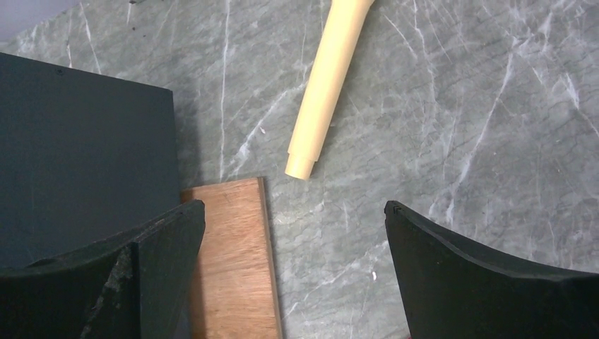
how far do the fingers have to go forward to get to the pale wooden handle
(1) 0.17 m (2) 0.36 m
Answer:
1
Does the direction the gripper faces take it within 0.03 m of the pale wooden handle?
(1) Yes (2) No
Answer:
2
